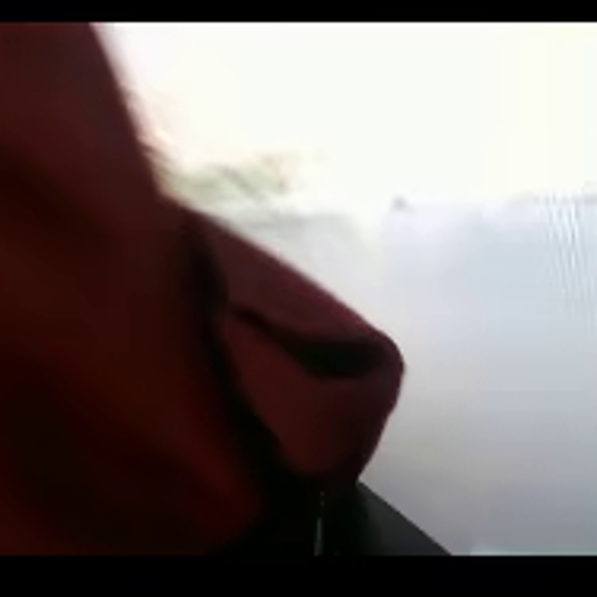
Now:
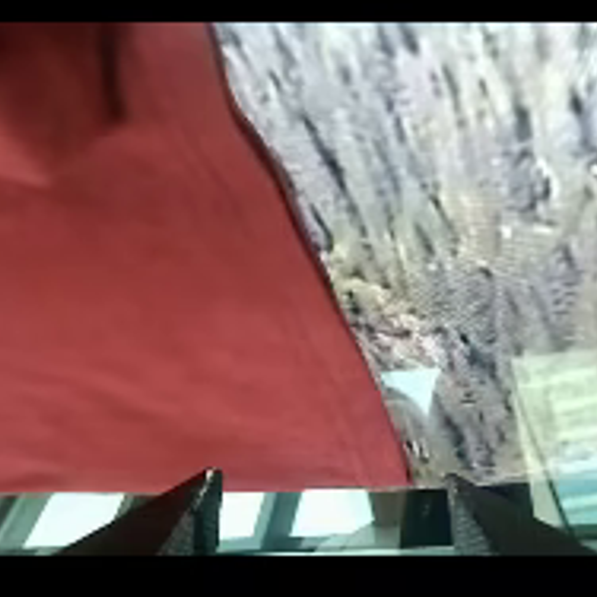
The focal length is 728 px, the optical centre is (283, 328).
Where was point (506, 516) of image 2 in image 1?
on the gripper
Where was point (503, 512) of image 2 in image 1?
on the gripper
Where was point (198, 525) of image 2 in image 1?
on the gripper
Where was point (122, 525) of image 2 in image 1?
on the gripper
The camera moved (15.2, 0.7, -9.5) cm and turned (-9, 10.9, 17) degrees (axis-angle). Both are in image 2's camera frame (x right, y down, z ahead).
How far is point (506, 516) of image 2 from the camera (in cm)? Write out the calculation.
Same point in image 1: it moves with the camera, so can't triangulate
Estimated depth ≈ 15.8 cm
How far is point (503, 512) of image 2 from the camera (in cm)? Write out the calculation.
Same point in image 1: it moves with the camera, so can't triangulate
Estimated depth ≈ 16.0 cm
